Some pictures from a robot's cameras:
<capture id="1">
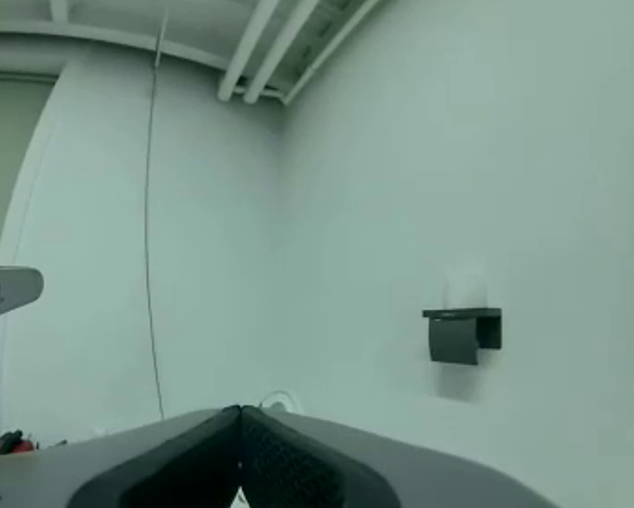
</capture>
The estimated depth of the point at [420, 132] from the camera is 95.4 cm.
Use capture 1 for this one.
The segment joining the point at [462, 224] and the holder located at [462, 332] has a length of 32.4 cm.
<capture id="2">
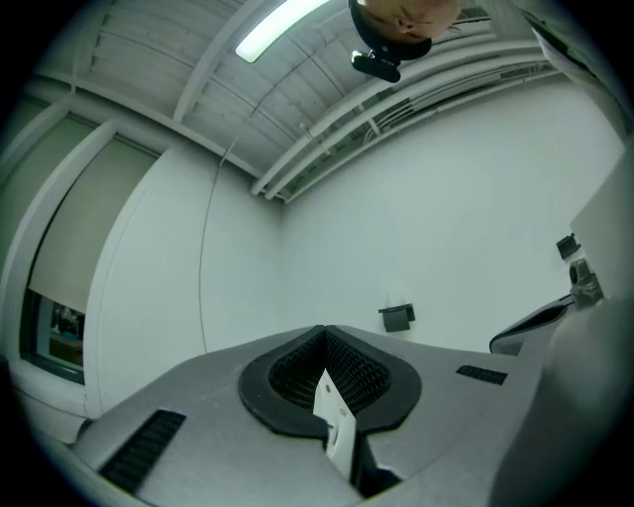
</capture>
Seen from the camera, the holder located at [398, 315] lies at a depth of 65.5 cm.
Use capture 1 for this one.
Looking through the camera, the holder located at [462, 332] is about 61.5 cm away.
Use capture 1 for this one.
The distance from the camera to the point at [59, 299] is 88.4 cm.
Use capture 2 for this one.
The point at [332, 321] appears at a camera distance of 100.7 cm.
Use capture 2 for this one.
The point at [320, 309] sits 110.3 cm from the camera.
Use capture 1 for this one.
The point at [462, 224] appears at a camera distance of 79.3 cm.
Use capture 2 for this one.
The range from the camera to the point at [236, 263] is 119.1 cm.
